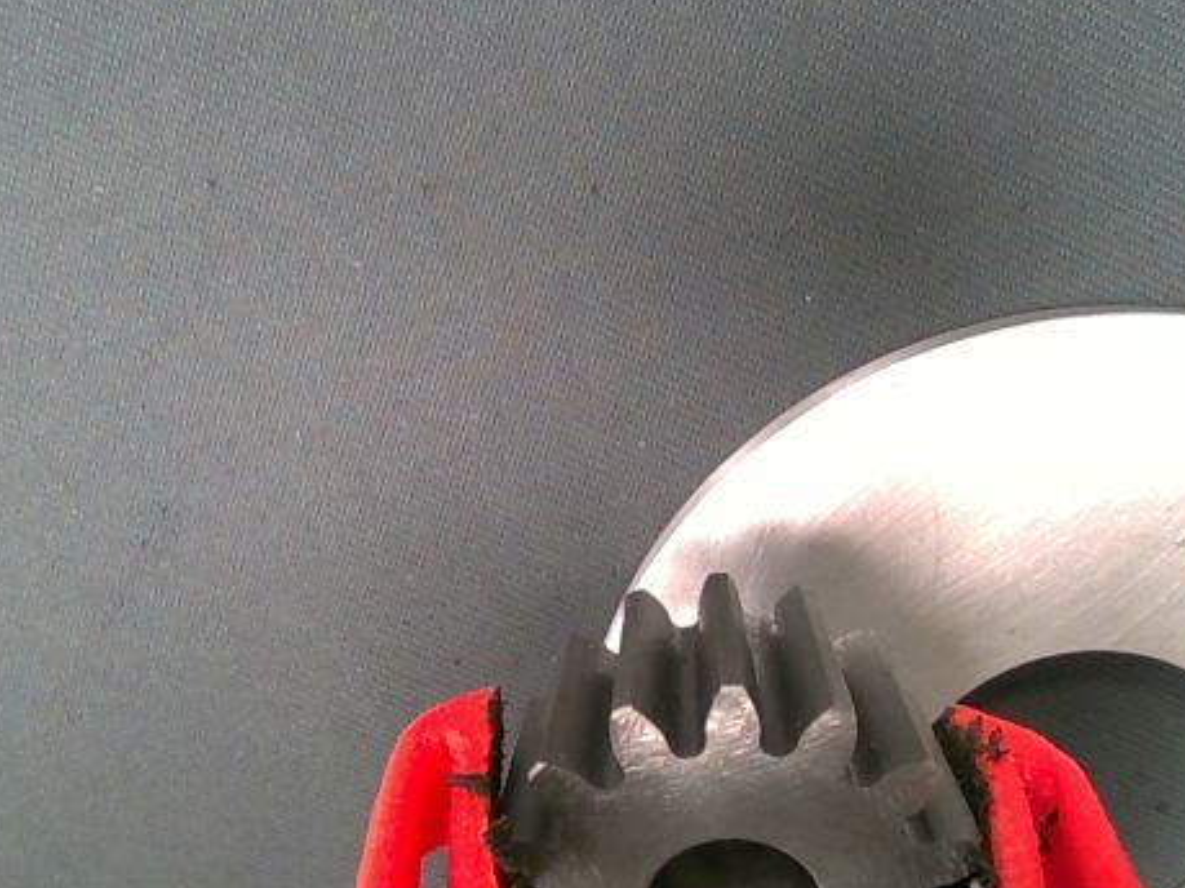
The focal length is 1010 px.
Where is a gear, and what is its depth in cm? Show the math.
Location: (737, 884)
Opposite edges: (517, 860), (972, 819)
Apparent size = √((972 − 517)² + (860 − 819)²) = 457 px
Actual size ≈ 3.6 cm
Distance = focal length × actual size ÷ apparent size = 1010 × 3.6 ÷ 457 = 8.0 cm
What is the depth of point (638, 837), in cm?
7.9
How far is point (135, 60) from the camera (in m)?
0.125
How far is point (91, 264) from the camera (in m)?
0.132
